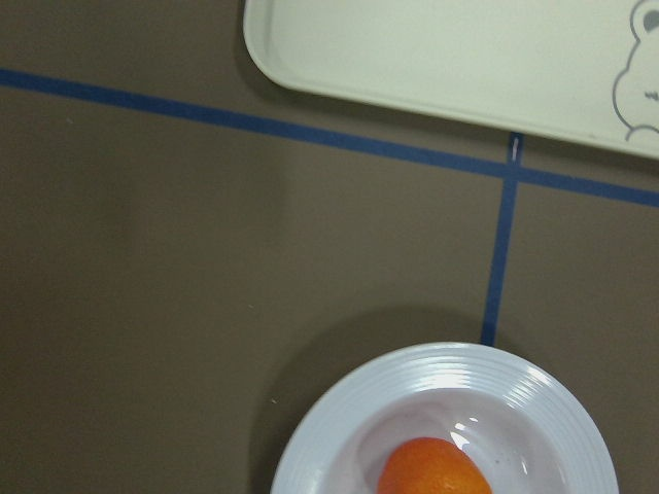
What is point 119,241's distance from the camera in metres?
0.306

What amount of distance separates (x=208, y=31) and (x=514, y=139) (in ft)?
0.702

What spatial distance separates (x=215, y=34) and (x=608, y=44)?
26.6cm

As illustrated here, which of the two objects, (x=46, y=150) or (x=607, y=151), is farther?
(x=607, y=151)

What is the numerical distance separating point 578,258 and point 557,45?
0.481 feet

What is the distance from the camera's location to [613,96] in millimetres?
330

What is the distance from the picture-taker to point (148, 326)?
30.8 centimetres

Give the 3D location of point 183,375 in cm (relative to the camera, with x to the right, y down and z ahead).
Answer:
(-9.4, 8.1, 31.0)

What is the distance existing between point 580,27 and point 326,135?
191 mm

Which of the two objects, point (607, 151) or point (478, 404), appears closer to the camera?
point (478, 404)

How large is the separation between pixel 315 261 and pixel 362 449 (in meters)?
0.124

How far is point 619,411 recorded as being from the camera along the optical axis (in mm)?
336

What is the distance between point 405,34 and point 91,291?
263 mm

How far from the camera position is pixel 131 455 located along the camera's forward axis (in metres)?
0.307

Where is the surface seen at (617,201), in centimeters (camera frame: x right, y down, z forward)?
(20.0, -3.4, 33.3)

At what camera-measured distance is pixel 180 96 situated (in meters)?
0.307

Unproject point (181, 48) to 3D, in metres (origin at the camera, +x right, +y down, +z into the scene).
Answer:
(-0.095, -0.129, 0.306)

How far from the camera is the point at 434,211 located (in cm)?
32.2

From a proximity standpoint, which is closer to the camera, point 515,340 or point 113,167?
point 113,167

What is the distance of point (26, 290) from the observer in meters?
0.301

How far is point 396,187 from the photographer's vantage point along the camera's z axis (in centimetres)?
32.0
